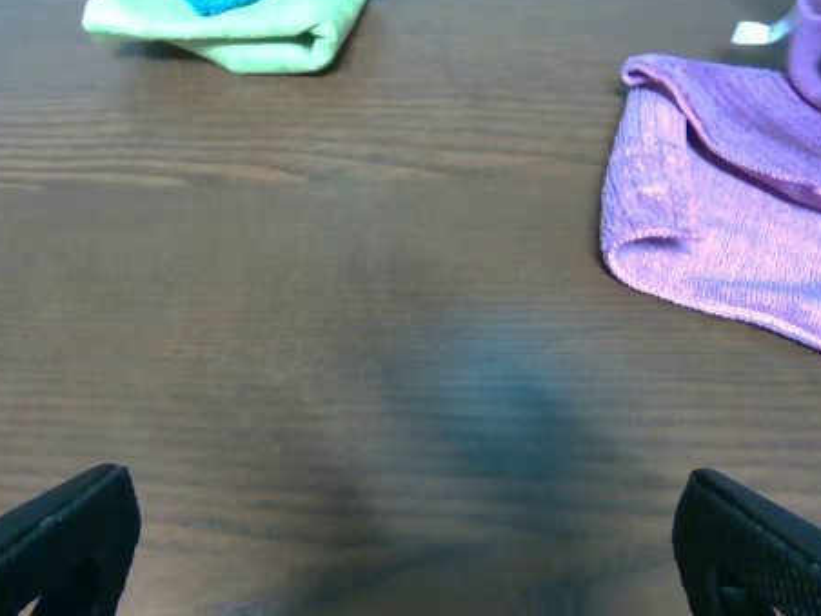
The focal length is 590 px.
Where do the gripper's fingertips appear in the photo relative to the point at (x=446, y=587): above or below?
above
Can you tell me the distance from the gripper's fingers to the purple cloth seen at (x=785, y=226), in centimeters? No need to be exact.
27
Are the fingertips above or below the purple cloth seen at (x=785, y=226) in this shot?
below
